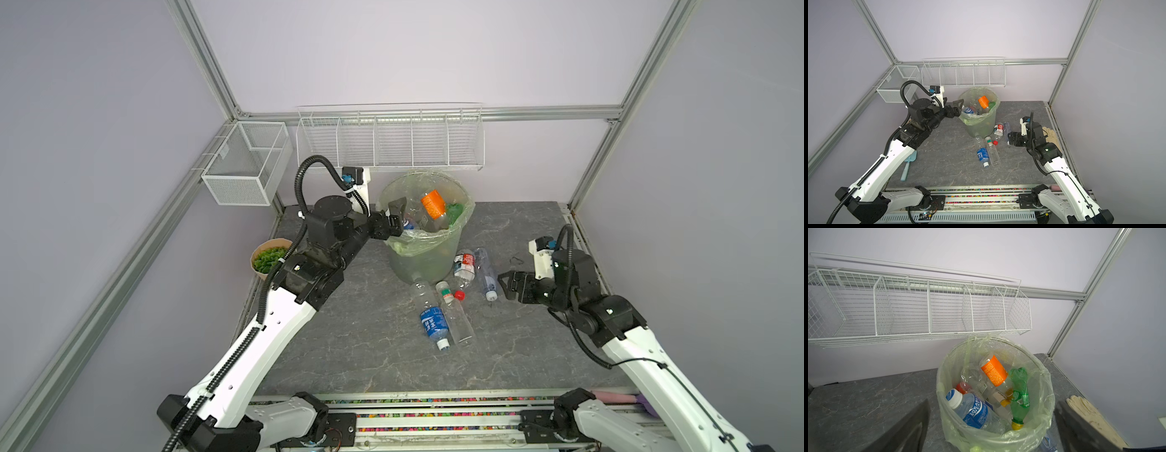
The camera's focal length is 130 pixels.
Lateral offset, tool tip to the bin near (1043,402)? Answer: Right by 0.117 m
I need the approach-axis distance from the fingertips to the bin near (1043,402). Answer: 0.119 m
